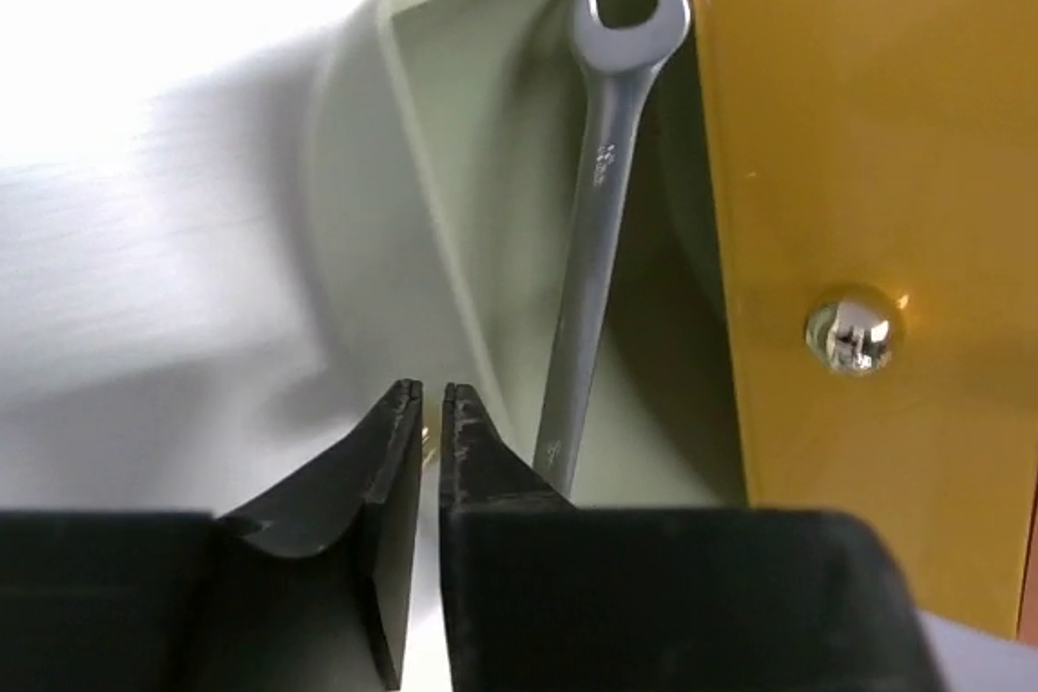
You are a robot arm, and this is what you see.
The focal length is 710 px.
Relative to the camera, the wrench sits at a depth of 17.7 centimeters.
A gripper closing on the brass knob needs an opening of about 2.2 centimeters.
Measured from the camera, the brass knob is 17.9 centimeters away.
